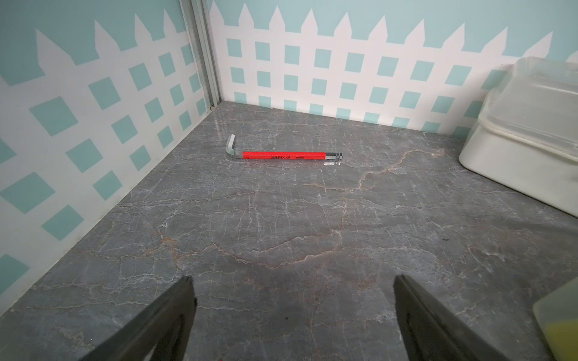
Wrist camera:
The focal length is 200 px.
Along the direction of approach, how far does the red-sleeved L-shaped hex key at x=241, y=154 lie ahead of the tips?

22.3 centimeters

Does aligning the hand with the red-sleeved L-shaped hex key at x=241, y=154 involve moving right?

Nope

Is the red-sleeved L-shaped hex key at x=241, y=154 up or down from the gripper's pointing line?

Down

